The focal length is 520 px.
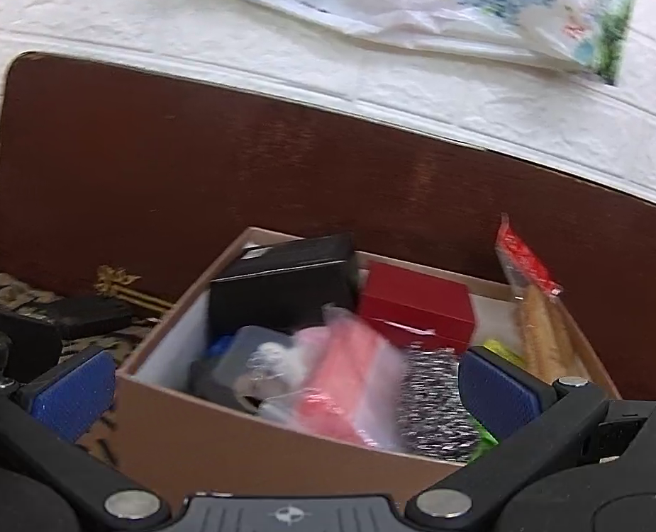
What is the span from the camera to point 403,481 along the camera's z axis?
9.56 inches

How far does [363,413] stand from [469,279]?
24.4 cm

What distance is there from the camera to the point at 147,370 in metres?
0.281

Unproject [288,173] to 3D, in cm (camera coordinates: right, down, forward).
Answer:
(-3.6, -8.5, 48.3)

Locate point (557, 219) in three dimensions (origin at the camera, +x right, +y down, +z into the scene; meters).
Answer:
(0.218, -0.040, 0.471)

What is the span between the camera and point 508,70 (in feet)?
1.532

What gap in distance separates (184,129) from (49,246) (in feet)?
0.692

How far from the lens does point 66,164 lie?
0.501 metres

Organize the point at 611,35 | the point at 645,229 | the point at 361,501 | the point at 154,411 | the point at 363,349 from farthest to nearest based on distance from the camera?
the point at 645,229, the point at 611,35, the point at 363,349, the point at 154,411, the point at 361,501

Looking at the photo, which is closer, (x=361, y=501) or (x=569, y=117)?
(x=361, y=501)

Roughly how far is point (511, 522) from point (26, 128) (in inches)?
23.08

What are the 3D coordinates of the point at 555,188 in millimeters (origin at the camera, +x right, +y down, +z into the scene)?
(215, -70, 463)

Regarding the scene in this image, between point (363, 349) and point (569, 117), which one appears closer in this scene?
point (363, 349)

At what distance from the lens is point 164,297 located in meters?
0.531

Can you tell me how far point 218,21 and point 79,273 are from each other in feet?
1.005

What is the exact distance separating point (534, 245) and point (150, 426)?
1.244ft

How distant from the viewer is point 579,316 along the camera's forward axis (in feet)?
1.625

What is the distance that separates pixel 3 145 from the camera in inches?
19.75

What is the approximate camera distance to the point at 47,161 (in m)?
0.502

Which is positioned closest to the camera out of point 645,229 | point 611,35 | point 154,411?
point 154,411

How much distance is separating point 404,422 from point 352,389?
35 millimetres

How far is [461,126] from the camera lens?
0.487 meters
